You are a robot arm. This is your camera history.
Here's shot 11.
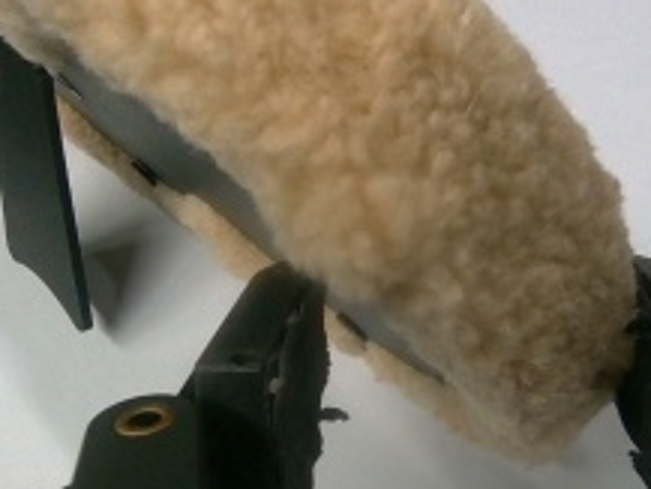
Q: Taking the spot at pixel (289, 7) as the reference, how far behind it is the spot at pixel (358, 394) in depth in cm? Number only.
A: 9.5
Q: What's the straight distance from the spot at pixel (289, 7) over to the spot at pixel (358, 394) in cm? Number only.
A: 11.3
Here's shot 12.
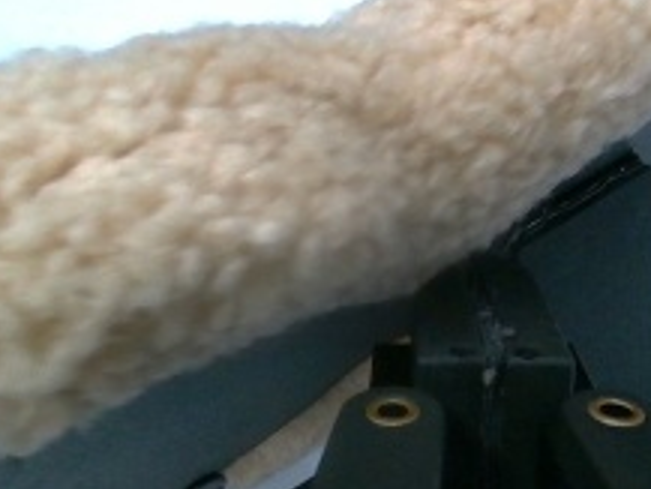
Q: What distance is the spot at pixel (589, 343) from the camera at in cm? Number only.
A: 12.9
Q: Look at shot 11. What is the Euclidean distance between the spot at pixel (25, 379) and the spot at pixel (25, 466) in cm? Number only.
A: 2.7
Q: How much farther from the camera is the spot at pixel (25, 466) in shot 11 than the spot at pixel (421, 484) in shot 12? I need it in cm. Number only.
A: 11.8
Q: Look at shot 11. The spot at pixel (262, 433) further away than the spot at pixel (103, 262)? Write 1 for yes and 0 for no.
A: 0
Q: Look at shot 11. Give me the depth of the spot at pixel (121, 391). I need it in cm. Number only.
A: 18.3
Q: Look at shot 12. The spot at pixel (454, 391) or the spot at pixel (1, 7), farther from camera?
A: spot at pixel (1, 7)
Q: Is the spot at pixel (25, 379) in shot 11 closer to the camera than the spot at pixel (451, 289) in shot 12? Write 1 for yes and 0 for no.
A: 0
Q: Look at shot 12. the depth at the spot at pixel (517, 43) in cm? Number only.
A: 7.6
